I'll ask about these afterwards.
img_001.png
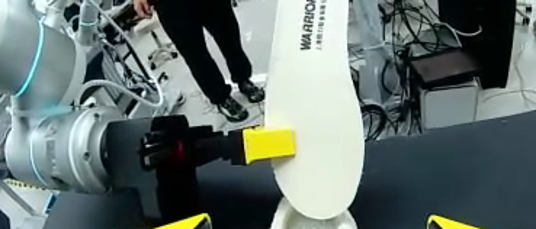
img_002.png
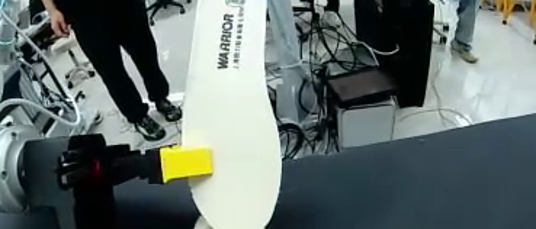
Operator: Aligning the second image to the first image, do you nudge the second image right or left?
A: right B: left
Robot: A
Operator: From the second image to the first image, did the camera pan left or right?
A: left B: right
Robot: A
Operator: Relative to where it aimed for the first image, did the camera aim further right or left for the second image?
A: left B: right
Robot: B
